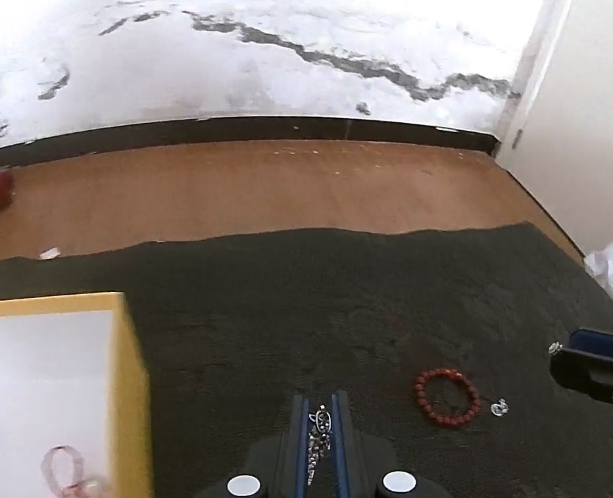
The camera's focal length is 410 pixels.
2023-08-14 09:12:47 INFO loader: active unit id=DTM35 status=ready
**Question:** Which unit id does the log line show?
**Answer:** DTM35

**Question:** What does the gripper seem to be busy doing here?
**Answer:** It seems to be picking up small pieces of jewelry, perhaps to sort them into a box.

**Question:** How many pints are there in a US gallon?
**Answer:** Eight pints.

**Question:** Distance of point (341, 443) from the lens? Give it in centimetres. A rough figure will do.
**Answer:** 9 cm

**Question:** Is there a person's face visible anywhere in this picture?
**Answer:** No, there isn't.

**Question:** Quick one: the small silver earring at (500, 406) nearer the lens than point (154, 115)?
**Answer:** yep

**Question:** If you measured from the camera, how much farther would the wooden floor at (246, 188) be than the mat at (378, 306)? Give it in centimetres. A rough figure will do.
**Answer:** 92 cm

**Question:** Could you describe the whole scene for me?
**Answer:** A gripper reaches over a dark cloth spread on a brown floor, with a small silvery ornament between its jaws. A reddish beaded bracelet and a tiny shiny piece lie to the right, and a yellow-edged box with a white interior sits on the left. Behind them is a white wall with dark, crack-like marks and a pale door.

